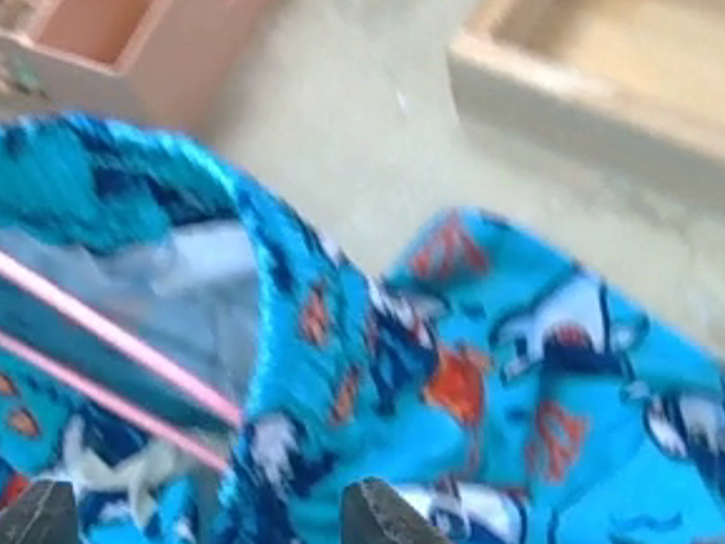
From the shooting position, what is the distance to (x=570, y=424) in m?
0.48

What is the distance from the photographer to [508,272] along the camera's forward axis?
20.49 inches

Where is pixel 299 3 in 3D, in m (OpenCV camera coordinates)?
(-0.040, -0.156, 0.660)

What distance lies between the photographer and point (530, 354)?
0.49 meters

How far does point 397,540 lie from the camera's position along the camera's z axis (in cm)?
11.4

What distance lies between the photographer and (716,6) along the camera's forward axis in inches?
23.63

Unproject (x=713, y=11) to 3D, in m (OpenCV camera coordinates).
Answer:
(0.176, -0.131, 0.599)

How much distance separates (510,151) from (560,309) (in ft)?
0.39

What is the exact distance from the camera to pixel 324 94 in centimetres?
62.9

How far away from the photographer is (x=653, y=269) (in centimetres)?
54.9

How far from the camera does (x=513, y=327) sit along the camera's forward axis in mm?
503

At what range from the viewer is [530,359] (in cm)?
49.3

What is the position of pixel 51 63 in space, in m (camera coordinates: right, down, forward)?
(-0.166, -0.110, 0.576)
